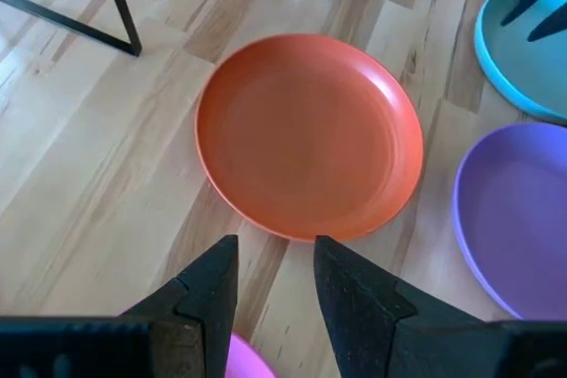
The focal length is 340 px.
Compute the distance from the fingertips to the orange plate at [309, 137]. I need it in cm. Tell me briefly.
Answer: About 22.3 cm straight-line.
